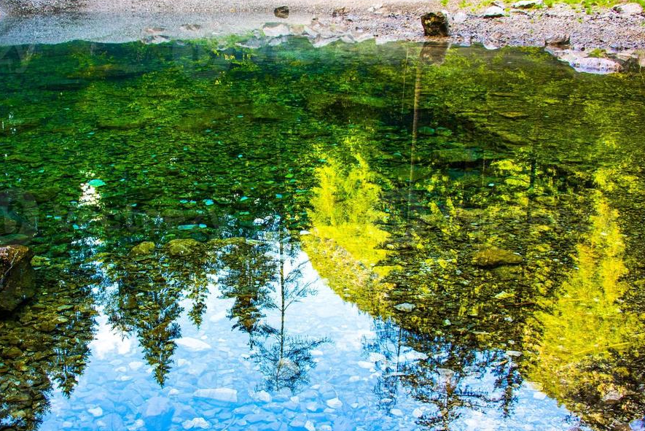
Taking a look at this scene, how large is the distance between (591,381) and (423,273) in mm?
1929

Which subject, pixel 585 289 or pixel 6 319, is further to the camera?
pixel 585 289

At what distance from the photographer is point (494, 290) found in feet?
19.4

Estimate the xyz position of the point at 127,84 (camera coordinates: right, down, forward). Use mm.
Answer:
(-4697, -3167, 14976)

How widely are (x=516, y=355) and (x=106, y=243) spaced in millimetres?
4280

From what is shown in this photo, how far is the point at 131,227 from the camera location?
7.20m

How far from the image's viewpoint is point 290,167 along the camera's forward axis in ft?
31.2

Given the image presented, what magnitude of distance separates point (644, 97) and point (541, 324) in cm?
1064

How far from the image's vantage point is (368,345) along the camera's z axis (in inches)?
200

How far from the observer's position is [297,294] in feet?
19.4

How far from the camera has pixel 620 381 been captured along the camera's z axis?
4638mm

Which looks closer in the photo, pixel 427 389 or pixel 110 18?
pixel 427 389

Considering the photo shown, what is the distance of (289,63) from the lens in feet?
59.5

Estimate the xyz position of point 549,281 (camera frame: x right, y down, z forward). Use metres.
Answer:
(2.09, 0.62, 6.13)

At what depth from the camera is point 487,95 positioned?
14263 millimetres

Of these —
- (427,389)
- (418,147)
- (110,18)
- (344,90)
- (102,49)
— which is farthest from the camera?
(110,18)

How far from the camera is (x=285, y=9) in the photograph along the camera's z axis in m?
28.1

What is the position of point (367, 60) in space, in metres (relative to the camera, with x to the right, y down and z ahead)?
(1.26, -4.47, 18.82)

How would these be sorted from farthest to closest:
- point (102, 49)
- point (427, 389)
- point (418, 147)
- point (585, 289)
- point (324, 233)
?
point (102, 49)
point (418, 147)
point (324, 233)
point (585, 289)
point (427, 389)

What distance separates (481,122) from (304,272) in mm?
6929

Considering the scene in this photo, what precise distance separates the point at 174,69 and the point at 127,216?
10.5 metres

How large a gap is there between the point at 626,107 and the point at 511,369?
1015 cm

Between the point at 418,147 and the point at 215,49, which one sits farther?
the point at 215,49
